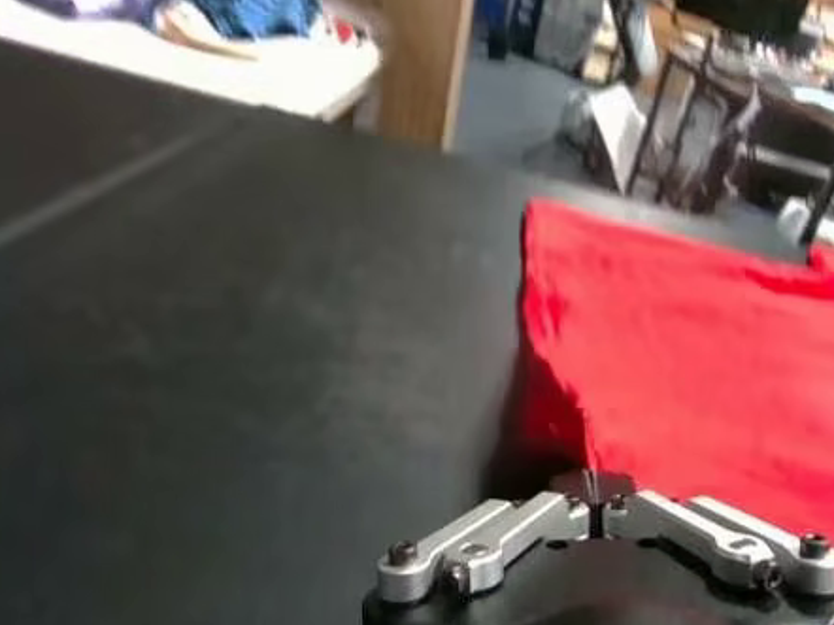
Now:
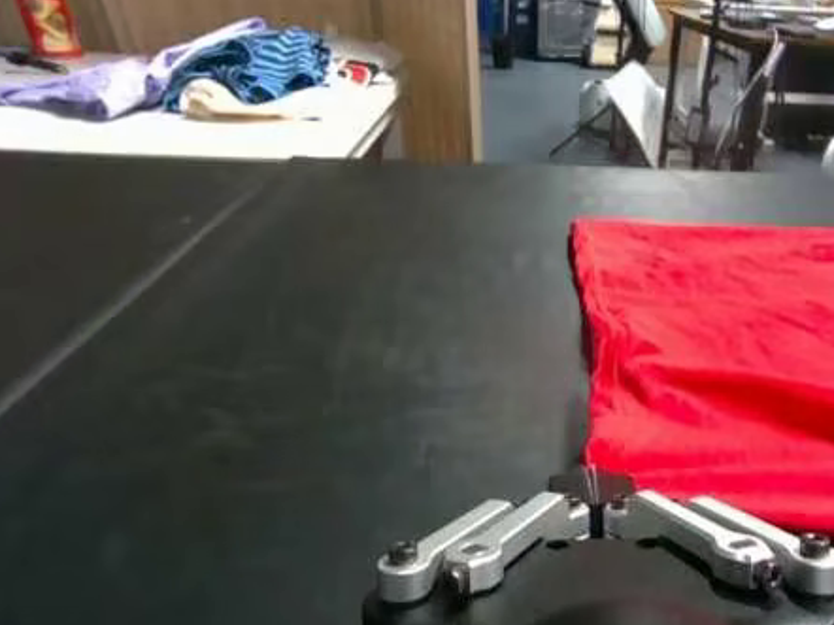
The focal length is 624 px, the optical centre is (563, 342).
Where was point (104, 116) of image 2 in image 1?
[71, 14]
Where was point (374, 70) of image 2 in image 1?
[361, 35]
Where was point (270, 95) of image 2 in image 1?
[250, 35]
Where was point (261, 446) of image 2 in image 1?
[174, 372]
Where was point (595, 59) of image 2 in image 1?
[586, 73]
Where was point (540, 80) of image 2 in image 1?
[529, 81]
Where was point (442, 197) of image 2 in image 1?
[401, 175]
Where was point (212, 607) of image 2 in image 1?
[97, 508]
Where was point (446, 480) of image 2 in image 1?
[345, 436]
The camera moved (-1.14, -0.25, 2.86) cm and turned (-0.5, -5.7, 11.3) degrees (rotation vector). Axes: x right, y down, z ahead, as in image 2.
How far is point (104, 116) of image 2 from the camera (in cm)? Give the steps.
Match in image 1: (71, 14)
Lens distortion: small
Without the rotation = (71, 14) rotated by (0.5, 5.7, -11.3) degrees = (113, 121)
Parallax in x = 113 - 104 = 9 px, too small to triangulate
Estimated depth ~ 72.6 cm
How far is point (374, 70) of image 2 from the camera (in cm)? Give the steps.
Match in image 1: (361, 35)
Lens distortion: small
Without the rotation = (361, 35) rotated by (0.5, 5.7, -11.3) degrees = (372, 76)
Parallax in y = 76 - 70 = 6 px, too small to triangulate
Estimated depth ~ 97.8 cm
